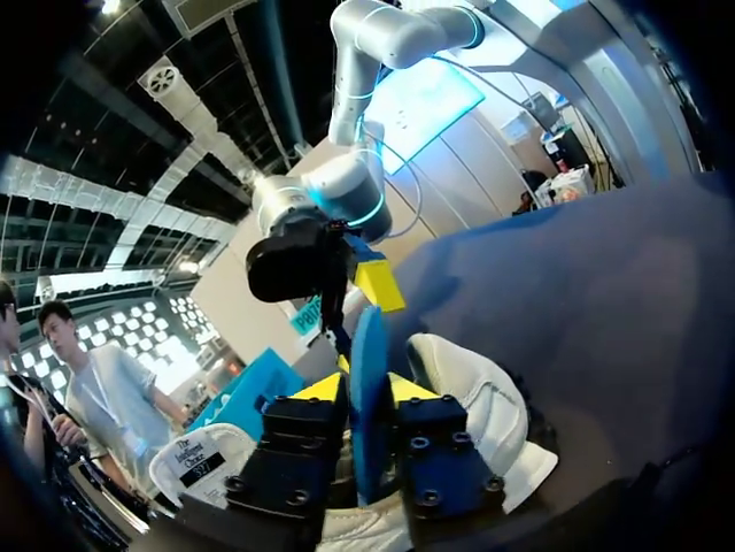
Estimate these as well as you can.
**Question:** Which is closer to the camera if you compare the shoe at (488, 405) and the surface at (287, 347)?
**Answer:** the shoe at (488, 405)

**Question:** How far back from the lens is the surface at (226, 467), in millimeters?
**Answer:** 99 millimeters

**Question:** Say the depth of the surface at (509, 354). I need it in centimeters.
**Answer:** 20.5 centimeters

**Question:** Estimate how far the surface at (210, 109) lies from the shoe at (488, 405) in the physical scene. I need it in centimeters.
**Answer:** 564.3 centimeters

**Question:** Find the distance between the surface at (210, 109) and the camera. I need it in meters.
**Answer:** 3.192 meters

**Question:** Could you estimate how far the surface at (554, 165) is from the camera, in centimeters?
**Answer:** 166.0 centimeters

